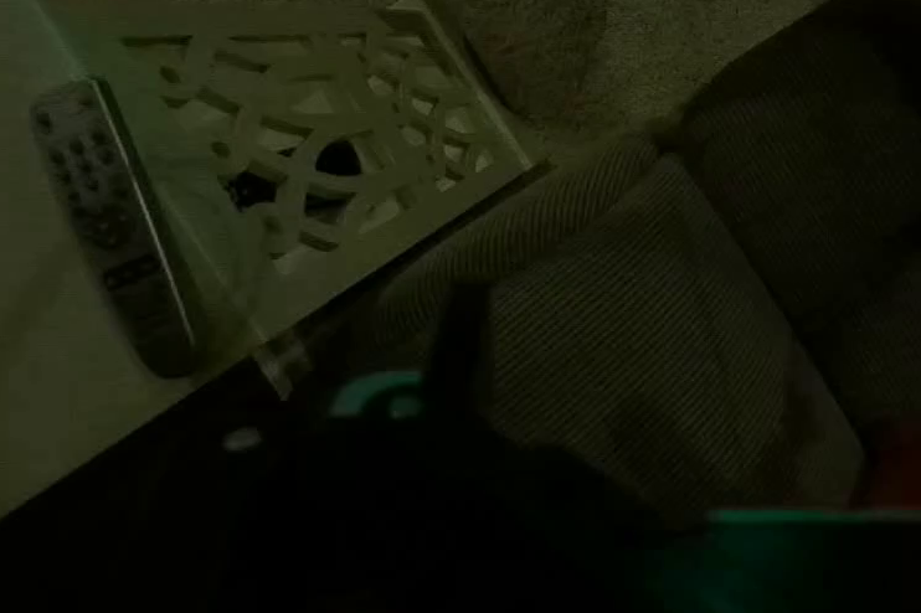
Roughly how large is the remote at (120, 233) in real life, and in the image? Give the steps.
Physical size ≈ 16.4 cm
Endpoints: (60, 86), (179, 376)
Size in pixels = √((179 − 60)² + (376 − 86)²) = 313 px
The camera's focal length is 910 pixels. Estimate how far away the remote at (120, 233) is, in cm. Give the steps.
Distance = focal length × physical size ÷ size in pixels = 910 × 16.4 ÷ 313 = 47.7 cm
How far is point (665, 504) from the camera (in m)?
0.575
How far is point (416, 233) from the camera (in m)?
0.761
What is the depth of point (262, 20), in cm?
73.9
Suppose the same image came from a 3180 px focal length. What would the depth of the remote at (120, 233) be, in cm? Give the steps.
Distance = focal length × physical size ÷ size in pixels = 3180 × 16.4 ÷ 313 = 166.6 cm
